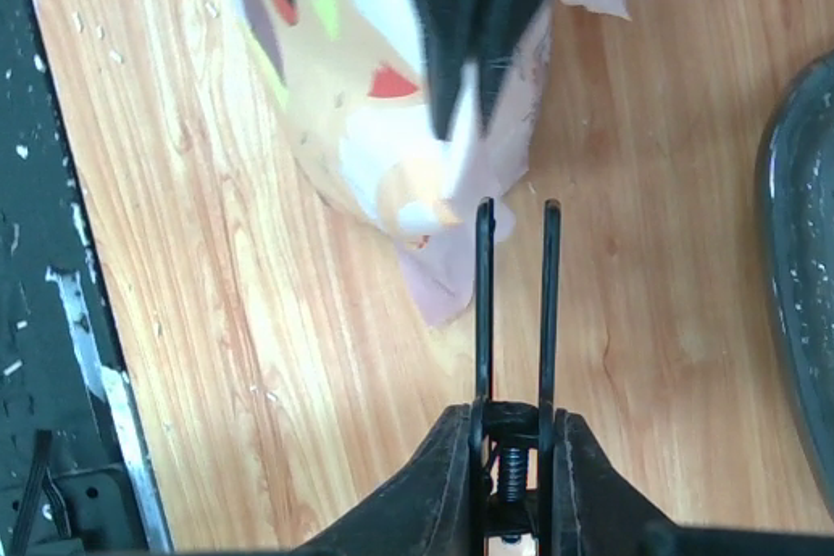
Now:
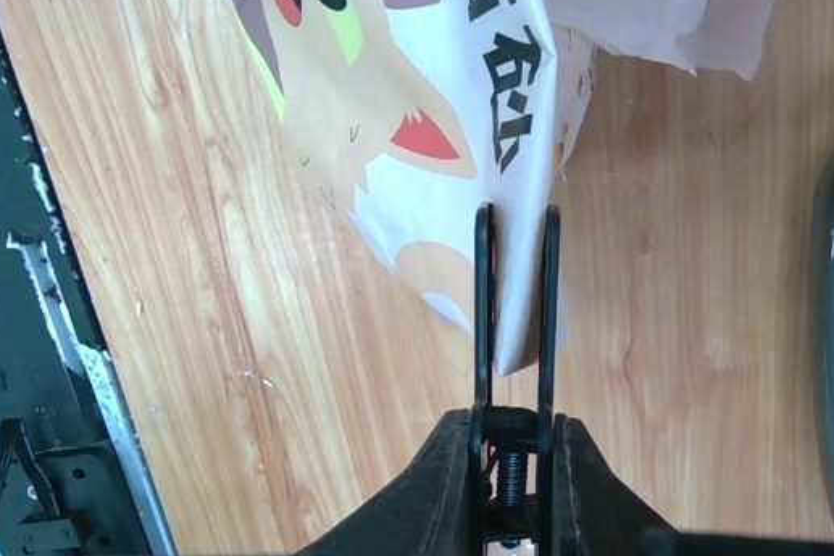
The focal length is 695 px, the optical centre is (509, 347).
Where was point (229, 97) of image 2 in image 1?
[242, 139]
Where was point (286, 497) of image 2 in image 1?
[287, 513]
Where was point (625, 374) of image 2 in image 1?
[605, 373]
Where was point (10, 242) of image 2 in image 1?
[49, 275]
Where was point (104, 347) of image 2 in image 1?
[123, 368]
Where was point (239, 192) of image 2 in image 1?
[249, 220]
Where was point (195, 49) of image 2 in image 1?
[215, 101]
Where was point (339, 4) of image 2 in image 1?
out of view
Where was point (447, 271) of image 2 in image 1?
[407, 189]
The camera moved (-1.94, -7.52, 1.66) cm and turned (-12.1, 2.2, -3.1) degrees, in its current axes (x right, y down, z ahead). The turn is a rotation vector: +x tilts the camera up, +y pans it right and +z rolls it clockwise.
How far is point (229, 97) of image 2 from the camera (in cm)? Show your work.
Match in image 1: (242, 139)
Lens distortion: small
Corrected for the turn = (242, 139) rotated by (12.1, -2.2, 3.1) degrees = (201, -57)
Shift in y = -57 - 97 = -154 px
Pixels from centre = -57 - 347 = -404 px
Depth = (focal length · move down - pixels from centre · move ahead) / shift = (695 · (-7.52) - (-404) · 1.66) / (-154) = (-5226.4 - (-670.64)) / (-154) = -4555.76 / (-154) = 29.6 cm
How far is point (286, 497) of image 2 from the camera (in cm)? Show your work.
Match in image 1: (287, 513)
Lens distortion: small
Corrected for the turn = (287, 513) rotated by (12.1, -2.2, 3.1) degrees = (259, 352)
Shift in y = 352 - 497 = -145 px
Pixels from centre = 352 - 347 = 5 px
Depth = (focal length · move down - pixels from centre · move ahead) / shift = (695 · (-7.52) - 5 · 1.66) / (-145) = (-5226.4 - 8.3) / (-145) = -5234.7 / (-145) = 36.1 cm
